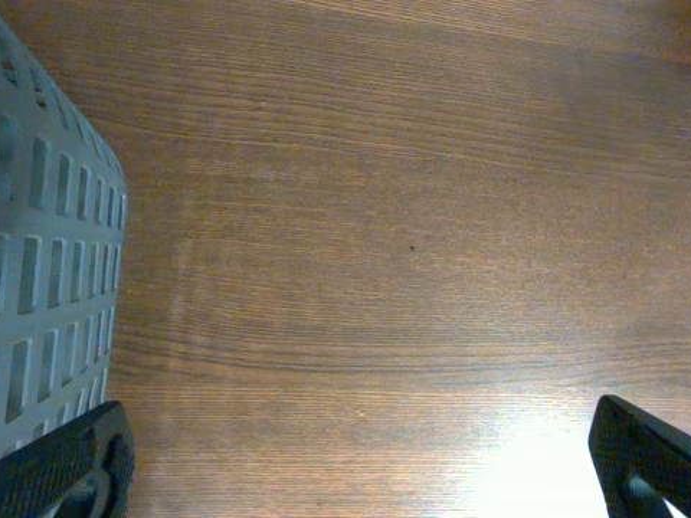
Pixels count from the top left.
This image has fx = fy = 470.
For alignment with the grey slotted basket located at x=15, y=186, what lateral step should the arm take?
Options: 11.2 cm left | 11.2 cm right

11.2 cm left

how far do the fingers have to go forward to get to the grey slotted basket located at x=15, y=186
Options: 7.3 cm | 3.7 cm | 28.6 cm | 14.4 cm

7.3 cm

